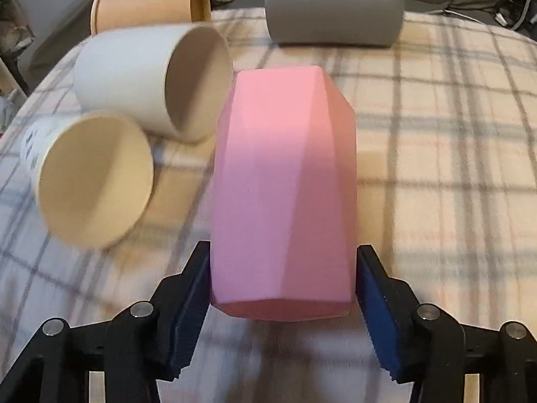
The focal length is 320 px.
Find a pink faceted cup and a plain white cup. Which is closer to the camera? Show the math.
Pink faceted cup: pixel (284, 183), depth ≈ 10.3 cm
Plain white cup: pixel (176, 75), depth ≈ 17.2 cm
Comparison: 10.3 < 17.2
Answer: pink faceted cup
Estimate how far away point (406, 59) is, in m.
0.23
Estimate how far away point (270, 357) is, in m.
0.12
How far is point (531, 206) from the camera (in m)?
0.14
